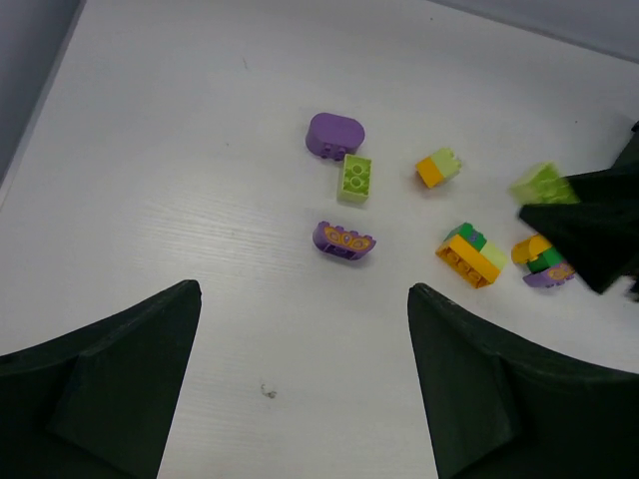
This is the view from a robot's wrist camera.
Is the lime-green brick at x=353, y=189 less than 200 mm away from the gripper tips or not? Answer: no
Is the purple rounded lego at x=333, y=135 less than 600 mm away from the gripper tips or not? Answer: yes
Is the purple brick at x=342, y=243 less than 200 mm away from the gripper tips or not? Answer: no
Is the lime-and-orange lego at x=455, y=251 less than 600 mm away from the gripper tips or not? Answer: yes
